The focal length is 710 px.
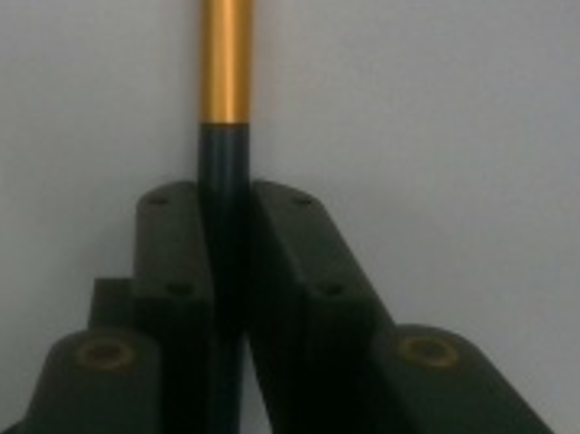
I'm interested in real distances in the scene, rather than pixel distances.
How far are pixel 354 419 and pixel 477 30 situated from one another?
0.217 ft

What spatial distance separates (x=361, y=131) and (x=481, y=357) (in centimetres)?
5.1

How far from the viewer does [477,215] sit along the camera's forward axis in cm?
11.9

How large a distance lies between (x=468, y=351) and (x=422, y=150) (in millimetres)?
50

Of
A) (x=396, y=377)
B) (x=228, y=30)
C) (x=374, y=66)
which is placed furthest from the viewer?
(x=374, y=66)

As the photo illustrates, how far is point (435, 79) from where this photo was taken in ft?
0.373

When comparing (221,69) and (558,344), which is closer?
(221,69)

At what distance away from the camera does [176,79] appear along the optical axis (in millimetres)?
108

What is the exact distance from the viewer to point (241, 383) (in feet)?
0.323

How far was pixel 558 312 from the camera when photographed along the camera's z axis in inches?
4.90

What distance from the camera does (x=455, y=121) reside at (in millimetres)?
116

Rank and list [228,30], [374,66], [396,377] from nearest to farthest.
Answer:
[396,377]
[228,30]
[374,66]

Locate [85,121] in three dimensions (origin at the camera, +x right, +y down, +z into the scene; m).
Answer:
(-0.032, -0.015, 0.107)

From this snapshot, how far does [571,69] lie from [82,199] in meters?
0.078

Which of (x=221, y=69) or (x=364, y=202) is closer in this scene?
(x=221, y=69)

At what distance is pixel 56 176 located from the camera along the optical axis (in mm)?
108

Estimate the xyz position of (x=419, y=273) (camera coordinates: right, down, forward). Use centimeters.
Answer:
(2.0, 0.9, 12.0)

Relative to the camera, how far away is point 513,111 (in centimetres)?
11.7

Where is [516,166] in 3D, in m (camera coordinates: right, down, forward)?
(0.035, -0.008, 0.119)

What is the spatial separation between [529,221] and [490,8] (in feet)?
0.112

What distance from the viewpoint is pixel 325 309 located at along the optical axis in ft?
0.233

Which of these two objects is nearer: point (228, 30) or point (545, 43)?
point (228, 30)

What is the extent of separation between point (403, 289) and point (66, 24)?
6.8 centimetres
